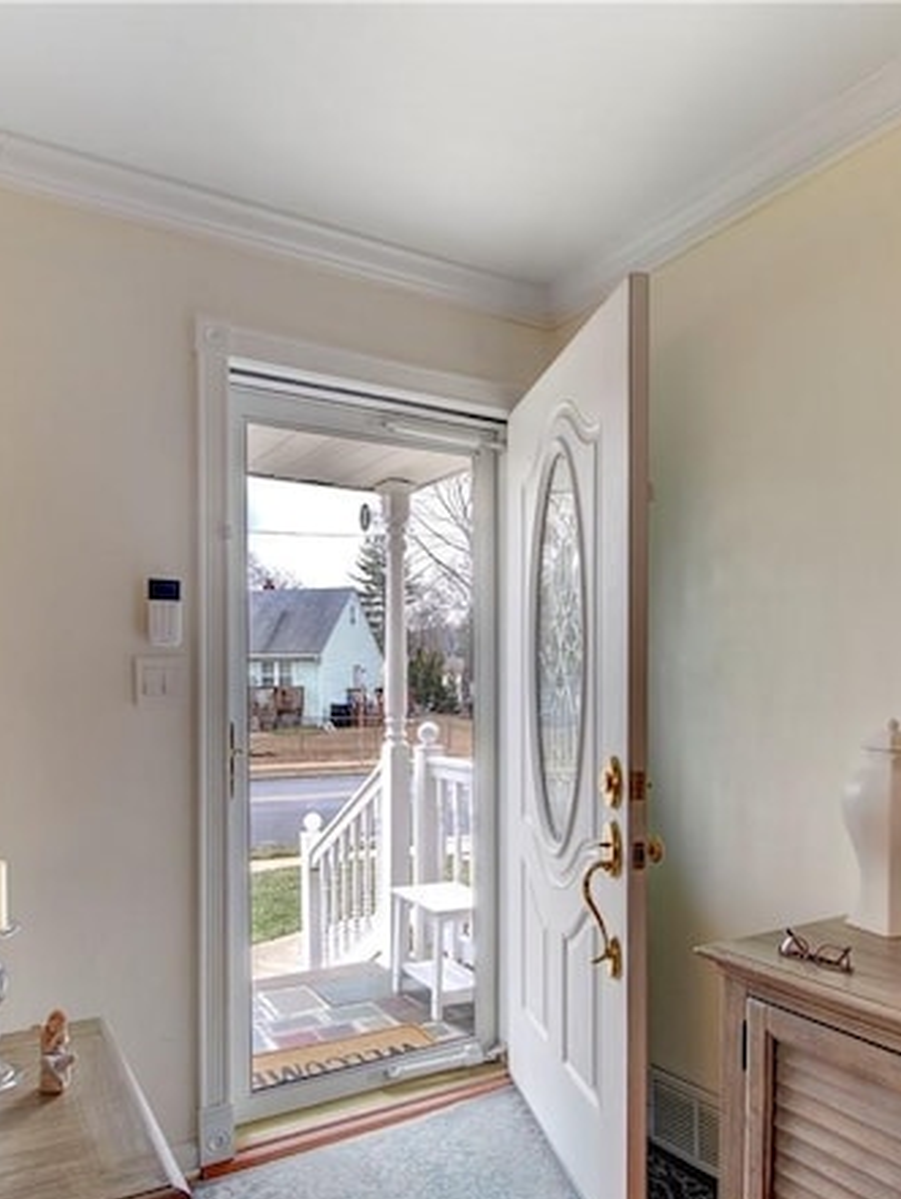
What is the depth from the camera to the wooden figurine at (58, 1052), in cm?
126.4
